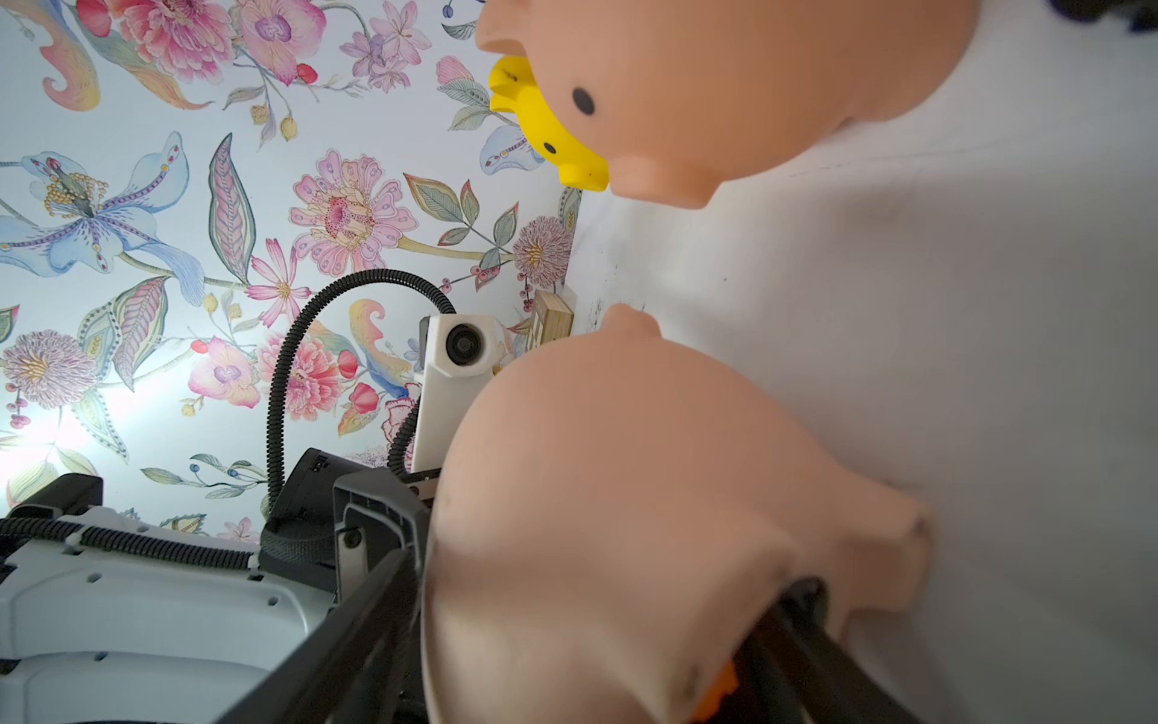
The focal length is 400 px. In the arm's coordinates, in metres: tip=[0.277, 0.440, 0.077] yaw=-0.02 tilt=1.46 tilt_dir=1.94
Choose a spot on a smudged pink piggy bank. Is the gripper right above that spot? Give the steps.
Smudged pink piggy bank: pixel (697, 88)
Where the gripper would land: (568, 578)
Offset right in the picture ≈ 0.077 m
Offset up in the picture ≈ 0.075 m
Picture right, in the arm's axes = (cos(yaw), sin(yaw)) = (cos(-0.02), sin(-0.02)) = (1.000, -0.020)
Picture up, in the arm's axes = (-sin(yaw), cos(yaw)) = (0.020, 1.000)
Move = offset right · picture right + offset up · picture up = 0.077 · (1.000, -0.020) + 0.075 · (0.020, 1.000) = (0.079, 0.073) m
Target = tip + move = (0.277, 0.440) + (0.079, 0.073) = (0.356, 0.513) m
Length of the move = √(0.079² + 0.073²) = 0.108 m
Lined up (within 0.02 m)? 0.108 ≥ 0.02, so no
